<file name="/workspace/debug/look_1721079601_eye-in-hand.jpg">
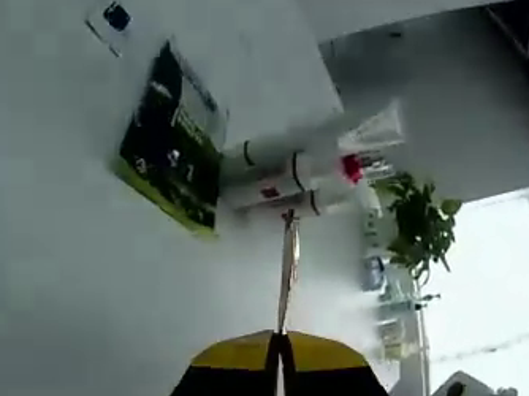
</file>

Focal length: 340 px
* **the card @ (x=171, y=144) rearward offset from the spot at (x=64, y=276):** 10.8cm
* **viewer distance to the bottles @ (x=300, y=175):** 29.1cm
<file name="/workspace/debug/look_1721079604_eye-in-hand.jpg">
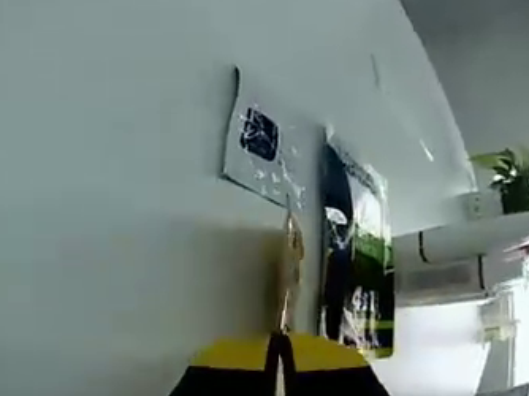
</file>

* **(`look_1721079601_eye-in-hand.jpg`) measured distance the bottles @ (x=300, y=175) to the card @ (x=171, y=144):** 11.3cm
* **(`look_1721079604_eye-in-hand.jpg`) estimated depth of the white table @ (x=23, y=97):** 8.2cm
